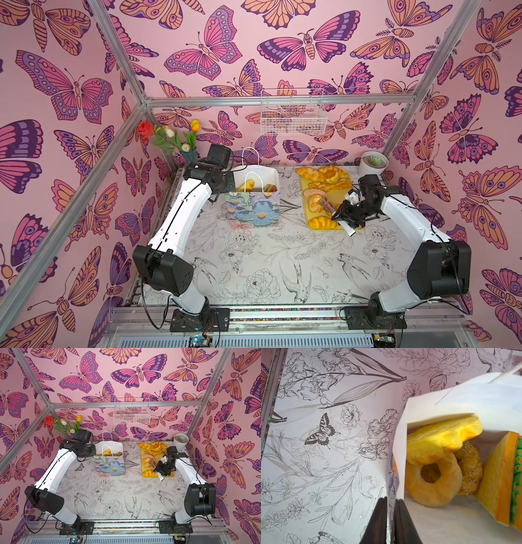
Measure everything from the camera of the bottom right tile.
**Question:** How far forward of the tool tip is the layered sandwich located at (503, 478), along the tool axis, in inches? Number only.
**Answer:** 3.0

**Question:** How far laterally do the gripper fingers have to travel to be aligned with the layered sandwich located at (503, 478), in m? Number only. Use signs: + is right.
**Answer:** +0.154

